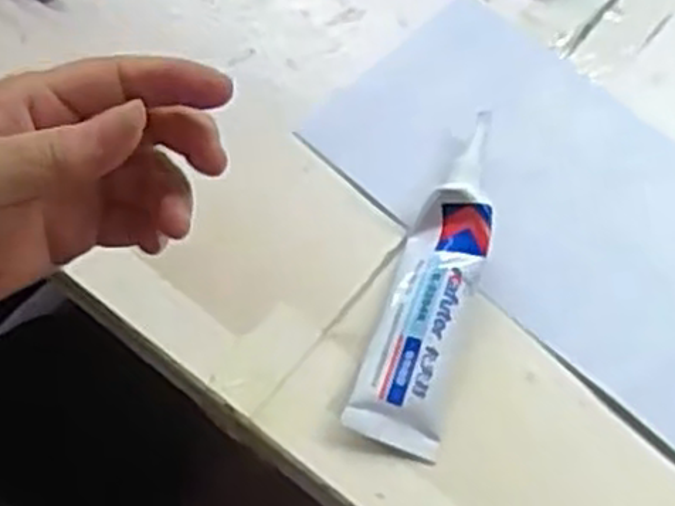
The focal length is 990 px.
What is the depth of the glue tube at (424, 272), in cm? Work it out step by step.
Edges: (488, 111), (371, 438)
True span: about 14.0 cm
Span in pixels = sqrt((488 - 371)^2 + (438 - 111)^2) = 347 px
Depth = focal length * true span / span in pixels = 990 * 14.0 / 347 = 39.9 cm
